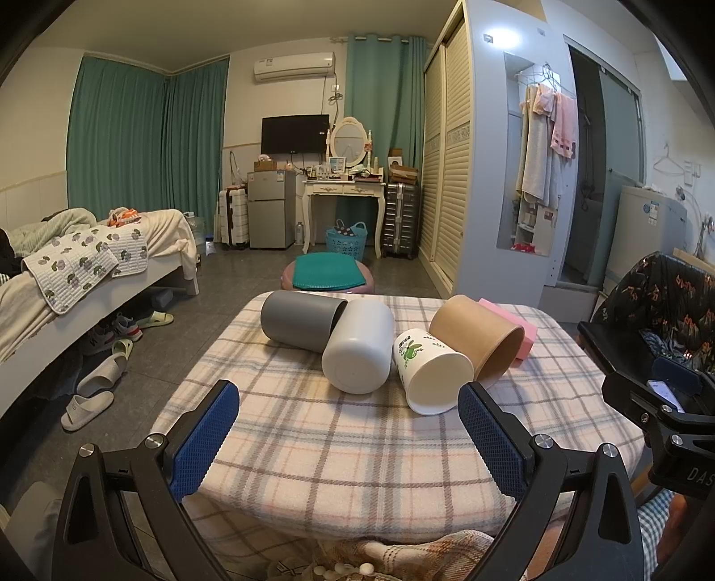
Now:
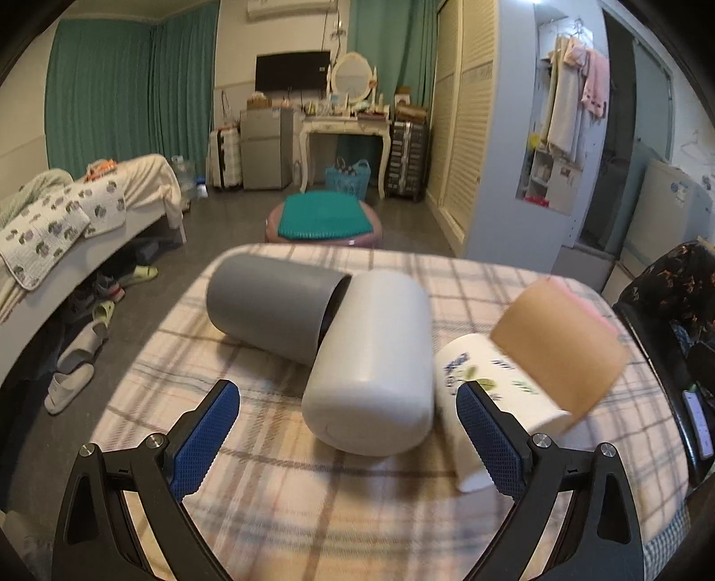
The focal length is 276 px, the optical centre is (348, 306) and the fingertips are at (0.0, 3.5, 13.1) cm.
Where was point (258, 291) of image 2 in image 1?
[294, 311]
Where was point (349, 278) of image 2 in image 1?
[346, 302]
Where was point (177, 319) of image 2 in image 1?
[231, 334]
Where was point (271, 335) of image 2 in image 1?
[302, 334]
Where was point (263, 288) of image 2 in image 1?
[297, 309]
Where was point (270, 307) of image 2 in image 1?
[302, 319]
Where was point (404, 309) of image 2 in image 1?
[374, 316]
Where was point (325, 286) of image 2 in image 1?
[332, 306]
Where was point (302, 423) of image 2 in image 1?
[320, 381]
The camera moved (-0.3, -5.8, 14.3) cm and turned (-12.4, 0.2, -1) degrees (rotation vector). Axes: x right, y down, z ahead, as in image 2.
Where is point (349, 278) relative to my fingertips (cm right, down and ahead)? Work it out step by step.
In image 1: (346, 302)
Lens distortion: small
With the camera's turn undone = (346, 302) rotated by (12.4, -0.2, 1) degrees = (346, 241)
Shift in y = 241 - 278 = -37 px
Pixels from centre = 241 - 306 = -65 px
Depth = (focal length · move down - pixels from centre · move ahead) / shift = (276 · (-5.8) - (-65) · 14.3) / (-37) = (-1600.8 - (-929.5)) / (-37) = -671.3 / (-37) = 18.1 cm
Right of the camera = (x - centre x) · depth / focal length = (349 - 348) · 18.1 / 276 = 0.1 cm
Down from the camera = (y - centre y) · depth / focal length = (278 - 306) · 18.1 / 276 = -1.8 cm
From the fingertips = (right, down, depth) - fingertips = (0.1, -1.8, 18.1) - (0.0, 3.5, 13.1) = (0.1, -5.3, 5.0) cm
Would the fingertips close on that exact spot? no
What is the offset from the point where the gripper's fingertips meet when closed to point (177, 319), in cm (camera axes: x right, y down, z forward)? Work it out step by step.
In image 1: (231, 334)
Lens distortion: too large to triangulate
Depth ≈ 23.3 cm
Right of the camera ≈ -16.7 cm
Down from the camera ≈ 1.3 cm
From the fingertips = (right, down, depth) - fingertips = (-16.7, 1.3, 23.3) - (0.0, 3.5, 13.1) = (-16.7, -2.2, 10.2) cm
Would the fingertips close on that exact spot? no
